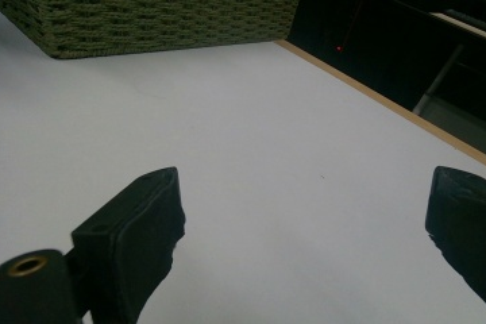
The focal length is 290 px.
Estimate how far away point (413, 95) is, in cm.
150.6
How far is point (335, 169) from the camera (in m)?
0.267
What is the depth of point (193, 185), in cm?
20.2
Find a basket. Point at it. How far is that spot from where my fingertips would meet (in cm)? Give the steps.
Where the fingertips would meet: pixel (301, 184), depth ≈ 11.2 cm
Basket: pixel (149, 26), depth ≈ 31.9 cm
Forward = object depth - fingertip depth = 31.9 - 11.2 = 20.7 cm
Right of the fingertips ≈ -15.1 cm
Down from the fingertips ≈ -15.8 cm
Total distance = sqrt(forward^2 + right^2 + down^2) = sqrt(20.7^2 + (-15.1)^2 + (-15.8)^2) = 30.1 cm
